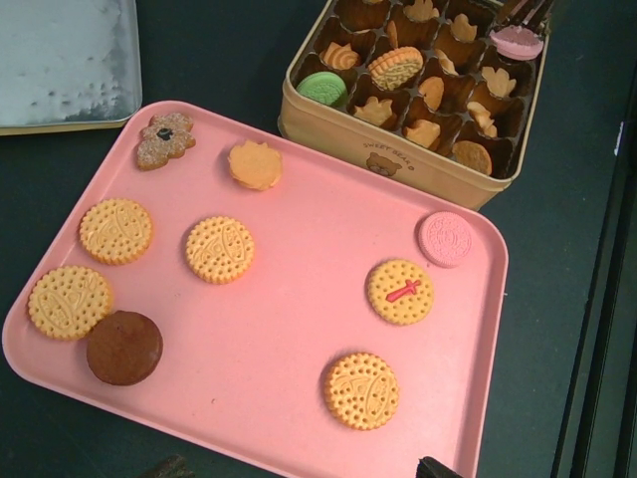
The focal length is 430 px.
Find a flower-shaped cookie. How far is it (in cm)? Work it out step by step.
Location: (167, 138)
Edge pixels: (140, 143), (194, 137)
Size in the image = √((194 - 140)² + (143 - 137)²) = 54 px
True size ≈ 3.9 cm
Depth = focal length · true size / size in the image = 430 · 3.9 / 54 = 31.1 cm
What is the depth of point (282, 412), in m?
0.27
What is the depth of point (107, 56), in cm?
35.1
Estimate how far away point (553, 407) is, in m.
0.30
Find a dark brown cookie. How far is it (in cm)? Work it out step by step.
Location: (123, 339)
Edge pixels: (87, 348), (162, 348)
Size in the image = 162 - 87 = 75 px
True size ≈ 4.4 cm
Depth = focal length · true size / size in the image = 430 · 4.4 / 75 = 25.2 cm
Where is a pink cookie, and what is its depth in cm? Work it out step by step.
Location: (443, 231)
Edge pixels: (444, 212), (444, 266)
Size in the image = 266 - 212 = 54 px
True size ≈ 4.3 cm
Depth = focal length · true size / size in the image = 430 · 4.3 / 54 = 34.2 cm
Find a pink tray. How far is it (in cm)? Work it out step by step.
Location: (259, 331)
Edge pixels: (64, 226), (488, 384)
Size in the image = √((488 - 64)² + (384 - 226)²) = 452 px
True size ≈ 30.5 cm
Depth = focal length · true size / size in the image = 430 · 30.5 / 452 = 29.0 cm
